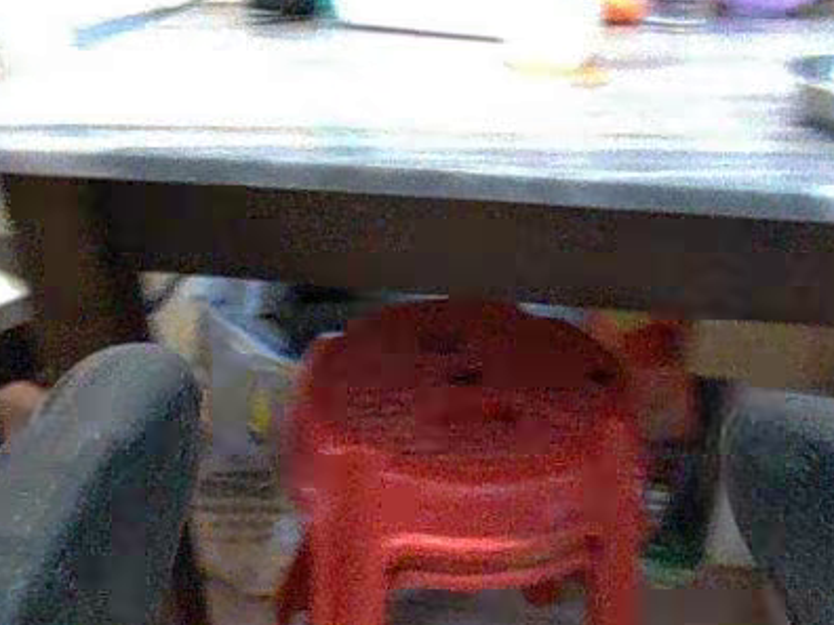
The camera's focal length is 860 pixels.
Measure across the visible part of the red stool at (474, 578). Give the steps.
True span ≈ 34.7 cm
Opposite edges: (291, 571), (636, 586)
Apparent span = sqrt((636 - 291)^2 + (586 - 571)^2) = 345 px
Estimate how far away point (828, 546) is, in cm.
8.5
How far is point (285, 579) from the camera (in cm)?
88.6
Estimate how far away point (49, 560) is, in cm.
6.3
